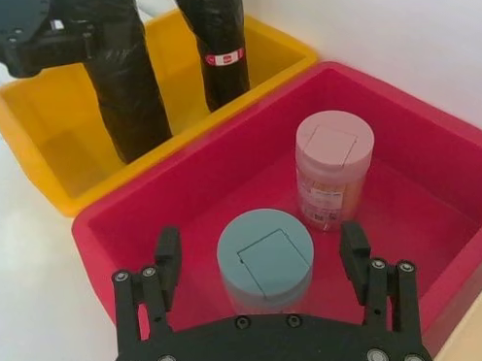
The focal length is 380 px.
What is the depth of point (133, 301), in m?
0.139
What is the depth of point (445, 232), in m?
0.277
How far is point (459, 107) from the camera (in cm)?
26.6
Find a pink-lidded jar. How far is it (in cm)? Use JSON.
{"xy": [333, 138], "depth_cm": 24.3}
